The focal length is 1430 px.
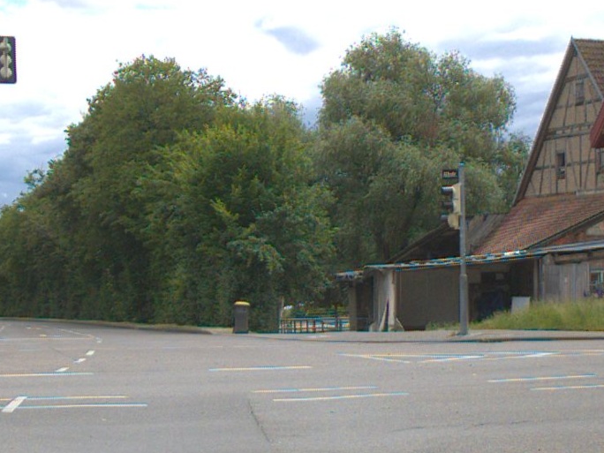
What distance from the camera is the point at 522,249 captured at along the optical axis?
52158mm

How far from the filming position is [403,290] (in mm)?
52177

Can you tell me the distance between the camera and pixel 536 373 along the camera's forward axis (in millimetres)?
18006

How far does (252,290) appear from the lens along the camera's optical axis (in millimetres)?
48277

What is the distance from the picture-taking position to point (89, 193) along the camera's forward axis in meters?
70.8

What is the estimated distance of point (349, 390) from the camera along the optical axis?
54.0ft

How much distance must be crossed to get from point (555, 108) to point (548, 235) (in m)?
9.27

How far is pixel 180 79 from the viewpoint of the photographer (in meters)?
70.9

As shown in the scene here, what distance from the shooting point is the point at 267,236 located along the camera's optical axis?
4766 cm

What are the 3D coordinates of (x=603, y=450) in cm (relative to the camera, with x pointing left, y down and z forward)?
(-241, 171, 1134)

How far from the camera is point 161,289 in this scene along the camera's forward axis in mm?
70553

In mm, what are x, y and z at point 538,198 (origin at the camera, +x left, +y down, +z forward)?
(-10274, -1177, 61948)

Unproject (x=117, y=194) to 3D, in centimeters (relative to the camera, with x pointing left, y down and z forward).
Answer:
(933, -151, 7204)

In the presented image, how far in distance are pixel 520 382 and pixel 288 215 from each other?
30.8 metres
